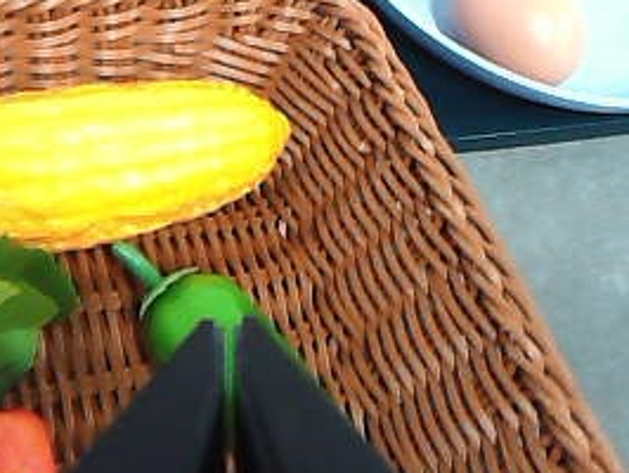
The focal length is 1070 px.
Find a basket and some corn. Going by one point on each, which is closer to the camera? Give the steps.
Basket: pixel (367, 247), depth ≈ 32.4 cm
Corn: pixel (62, 169), depth ≈ 28.5 cm
Compare the depths: 28.5 < 32.4
Answer: corn
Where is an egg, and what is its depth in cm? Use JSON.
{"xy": [514, 5], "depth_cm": 40.0}
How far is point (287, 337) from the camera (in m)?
0.32
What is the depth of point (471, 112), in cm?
40.9
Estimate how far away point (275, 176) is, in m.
0.36
